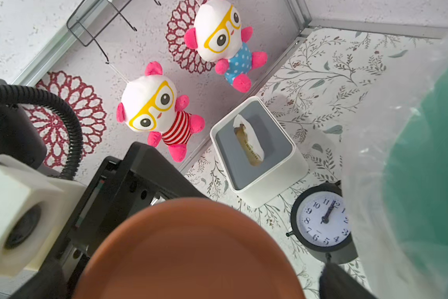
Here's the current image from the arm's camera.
**Could a parallel gripper set to 2.8 inches close around the tissue box? Write 1 for yes and 0 for no.**
0

**hey which is further back, the tissue box or the brown-orange-lidded jar
Use a full sentence.**
Between the tissue box and the brown-orange-lidded jar, the one lying at greater depth is the tissue box.

